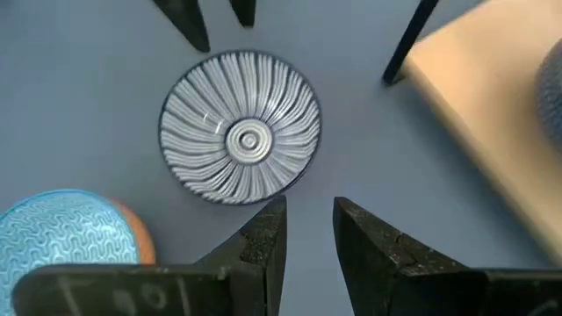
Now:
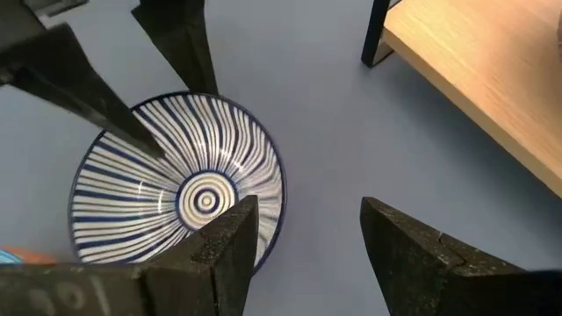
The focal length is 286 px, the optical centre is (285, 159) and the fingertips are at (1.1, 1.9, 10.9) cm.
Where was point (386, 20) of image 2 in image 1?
[409, 54]
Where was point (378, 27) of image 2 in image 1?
[401, 56]
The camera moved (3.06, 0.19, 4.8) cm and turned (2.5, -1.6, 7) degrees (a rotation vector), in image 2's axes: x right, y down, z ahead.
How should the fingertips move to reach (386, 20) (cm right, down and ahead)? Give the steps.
Same point in image 1: (409, 54)
Lens distortion: small
Without the rotation = (409, 54) rotated by (-2.5, 1.6, -7) degrees = (404, 52)
Disparity in y = 52 - 20 = 32 px
Pixels from centre = 52 - 159 = -107 px
Depth = (focal length · move down - pixels from centre · move ahead) / disparity = (286 · 0.19 - (-107) · 4.8) / 32 = (54.34 - (-513.6)) / 32 = 567.94 / 32 = 17.7 cm
Right of the camera = (x - centre x) · depth / focal length = (386 - 285) · 17.7 / 286 = 6.3 cm
Down from the camera = (y - centre y) · depth / focal length = (20 - 159) · 17.7 / 286 = -8.6 cm
Offset = (right, down, depth) - fingertips = (6.3, -8.6, 17.7) - (1.1, 1.9, 10.9) = (5.2, -10.5, 6.8) cm
Is that point where the fingertips would close? no
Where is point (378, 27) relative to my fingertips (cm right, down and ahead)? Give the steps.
Same point in image 1: (401, 56)
Lens distortion: small
Without the rotation = (401, 56) rotated by (-2.5, 1.6, -7) degrees = (396, 55)
Disparity in y = 55 - 27 = 28 px
Pixels from centre = 55 - 159 = -104 px
Depth = (focal length · move down - pixels from centre · move ahead) / disparity = (286 · 0.19 - (-104) · 4.8) / 28 = (54.34 - (-499.2)) / 28 = 553.54 / 28 = 19.8 cm
Right of the camera = (x - centre x) · depth / focal length = (378 - 285) · 19.8 / 286 = 6.4 cm
Down from the camera = (y - centre y) · depth / focal length = (27 - 159) · 19.8 / 286 = -9.1 cm
Offset = (right, down, depth) - fingertips = (6.4, -9.1, 19.8) - (1.1, 1.9, 10.9) = (5.3, -11.0, 8.9) cm
Is that point where the fingertips would close? no
